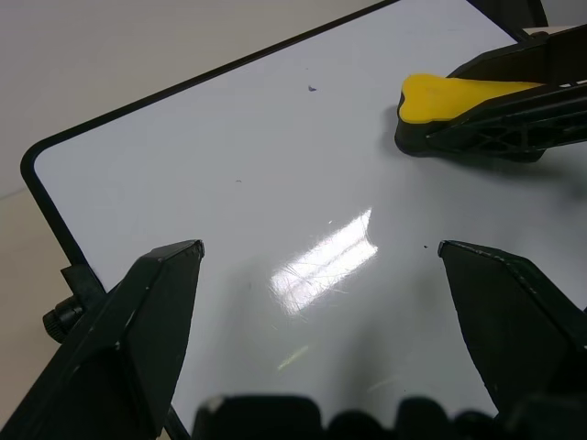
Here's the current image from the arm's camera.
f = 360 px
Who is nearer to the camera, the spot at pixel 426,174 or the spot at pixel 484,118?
spot at pixel 484,118

